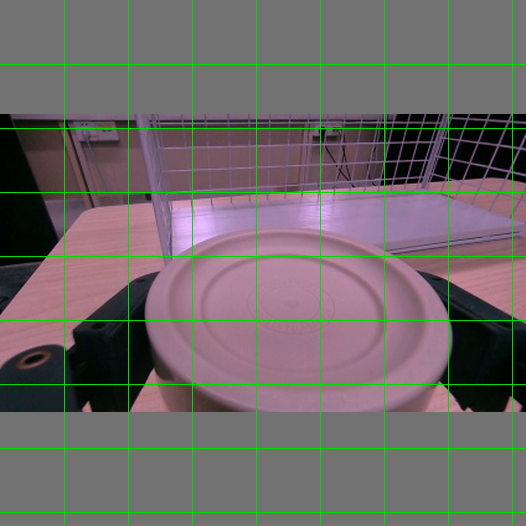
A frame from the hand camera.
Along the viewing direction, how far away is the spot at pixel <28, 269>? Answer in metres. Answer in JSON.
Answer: {"result_m": 1.11}
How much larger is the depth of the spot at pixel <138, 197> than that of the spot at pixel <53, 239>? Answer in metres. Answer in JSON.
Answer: {"result_m": 0.38}
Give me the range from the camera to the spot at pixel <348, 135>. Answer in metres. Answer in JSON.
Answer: {"result_m": 1.60}
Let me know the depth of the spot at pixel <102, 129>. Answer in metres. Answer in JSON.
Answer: {"result_m": 1.25}
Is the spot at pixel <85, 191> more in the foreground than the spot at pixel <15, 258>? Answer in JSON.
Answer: {"result": false}
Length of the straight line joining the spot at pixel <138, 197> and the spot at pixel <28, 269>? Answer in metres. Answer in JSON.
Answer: {"result_m": 0.60}
